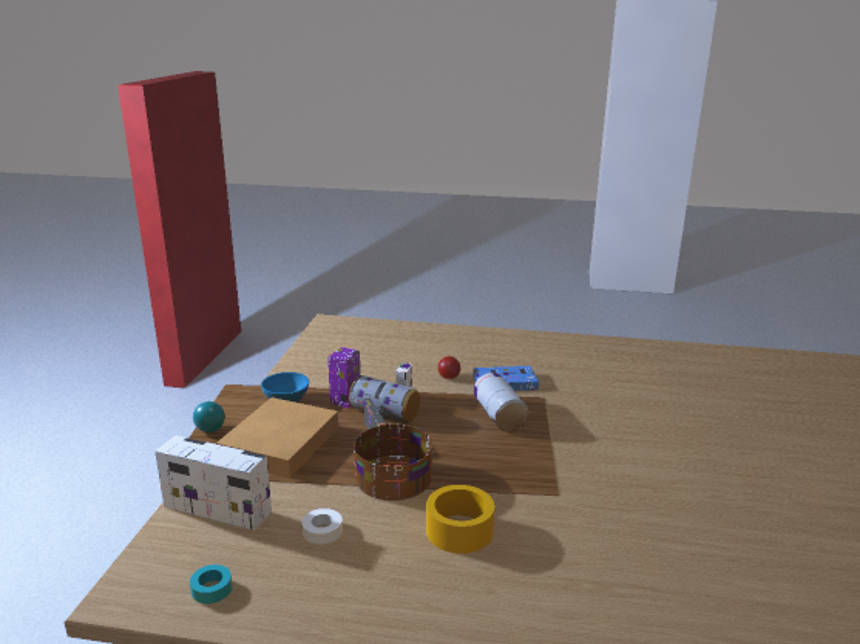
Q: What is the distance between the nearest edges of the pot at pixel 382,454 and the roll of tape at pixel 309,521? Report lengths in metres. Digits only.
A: 0.08
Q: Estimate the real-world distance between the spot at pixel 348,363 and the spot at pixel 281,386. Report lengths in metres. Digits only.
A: 0.17
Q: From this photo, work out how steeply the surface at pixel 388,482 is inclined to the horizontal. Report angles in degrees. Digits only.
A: 88
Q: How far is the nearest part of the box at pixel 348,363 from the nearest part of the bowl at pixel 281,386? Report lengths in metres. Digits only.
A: 0.04
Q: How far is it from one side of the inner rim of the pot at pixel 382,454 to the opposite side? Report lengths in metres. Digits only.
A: 0.13
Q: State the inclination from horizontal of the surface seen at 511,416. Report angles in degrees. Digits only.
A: 90
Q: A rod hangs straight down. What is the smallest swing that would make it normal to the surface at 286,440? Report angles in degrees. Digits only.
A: 0
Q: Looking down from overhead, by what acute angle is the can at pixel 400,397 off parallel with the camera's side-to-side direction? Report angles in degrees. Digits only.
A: 27
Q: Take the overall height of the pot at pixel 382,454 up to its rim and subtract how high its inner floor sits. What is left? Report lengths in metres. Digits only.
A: 0.06
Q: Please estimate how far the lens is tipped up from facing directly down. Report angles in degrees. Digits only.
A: 67
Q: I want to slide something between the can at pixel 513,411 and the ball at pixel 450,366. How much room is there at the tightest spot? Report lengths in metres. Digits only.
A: 0.10
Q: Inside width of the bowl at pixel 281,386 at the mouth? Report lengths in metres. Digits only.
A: 0.09
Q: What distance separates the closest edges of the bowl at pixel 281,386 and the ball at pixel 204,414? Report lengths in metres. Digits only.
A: 0.09
